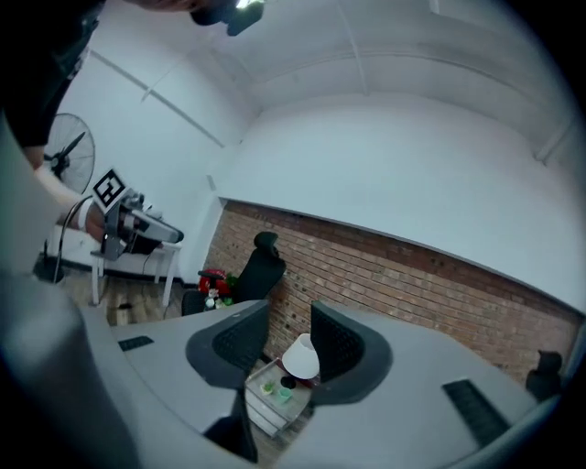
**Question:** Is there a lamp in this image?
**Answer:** yes

